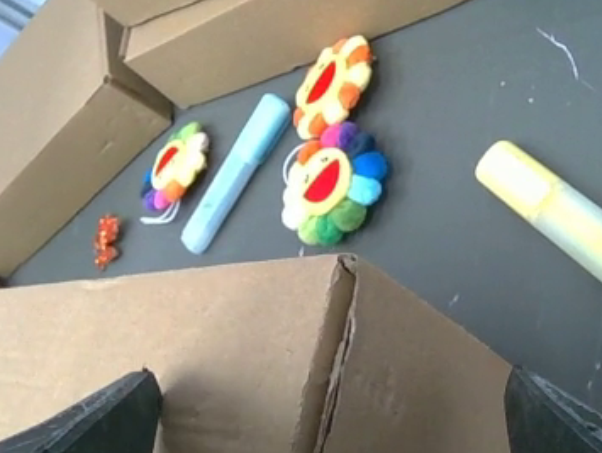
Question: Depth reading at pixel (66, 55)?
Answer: 0.577m

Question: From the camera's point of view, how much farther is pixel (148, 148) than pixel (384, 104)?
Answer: 0.166m

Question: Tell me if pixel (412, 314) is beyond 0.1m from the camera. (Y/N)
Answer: Y

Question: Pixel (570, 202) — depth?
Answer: 0.281m

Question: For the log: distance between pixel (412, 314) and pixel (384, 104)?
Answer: 0.260m

